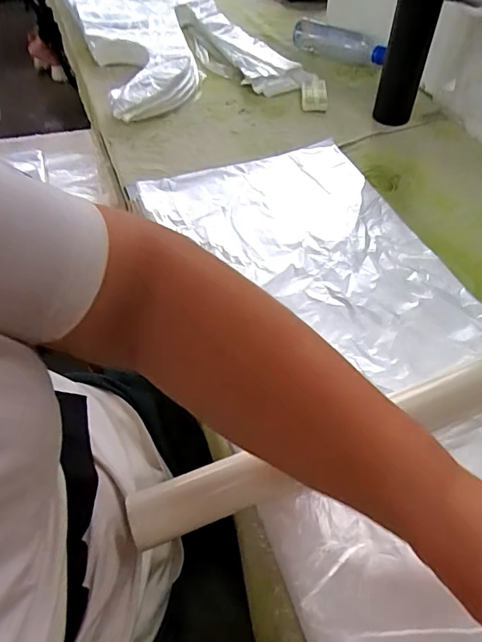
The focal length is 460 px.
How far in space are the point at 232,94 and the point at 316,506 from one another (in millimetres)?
743

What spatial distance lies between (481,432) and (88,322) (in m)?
0.339

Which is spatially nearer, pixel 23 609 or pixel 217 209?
pixel 23 609

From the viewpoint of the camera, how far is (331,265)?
1.770 feet

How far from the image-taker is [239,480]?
351 millimetres

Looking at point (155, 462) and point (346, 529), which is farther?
point (155, 462)

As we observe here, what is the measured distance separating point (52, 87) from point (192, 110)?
73.03 inches

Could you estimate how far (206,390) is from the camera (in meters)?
0.292

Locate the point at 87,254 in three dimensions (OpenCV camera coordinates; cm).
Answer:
(-8.1, -3.6, 24.8)

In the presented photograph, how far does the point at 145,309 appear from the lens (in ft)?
0.949

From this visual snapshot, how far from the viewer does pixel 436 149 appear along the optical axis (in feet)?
2.365

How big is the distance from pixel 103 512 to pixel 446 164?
2.207 ft

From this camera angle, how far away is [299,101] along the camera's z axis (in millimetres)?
826

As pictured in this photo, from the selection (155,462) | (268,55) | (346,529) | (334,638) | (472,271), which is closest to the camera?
(334,638)

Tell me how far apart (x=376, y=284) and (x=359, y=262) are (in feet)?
0.130

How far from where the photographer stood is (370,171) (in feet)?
2.265

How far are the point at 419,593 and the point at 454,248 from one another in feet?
1.379

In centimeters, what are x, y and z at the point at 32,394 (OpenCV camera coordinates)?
(-11.2, 3.9, 25.7)

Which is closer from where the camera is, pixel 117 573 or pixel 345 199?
pixel 117 573

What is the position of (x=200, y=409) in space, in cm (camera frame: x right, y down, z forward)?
(-2.6, 5.7, 30.4)

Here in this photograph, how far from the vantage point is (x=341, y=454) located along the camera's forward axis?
260 millimetres

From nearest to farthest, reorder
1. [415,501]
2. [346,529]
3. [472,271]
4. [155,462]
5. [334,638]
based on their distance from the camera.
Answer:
[415,501], [334,638], [346,529], [155,462], [472,271]

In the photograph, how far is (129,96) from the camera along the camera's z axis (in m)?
0.775
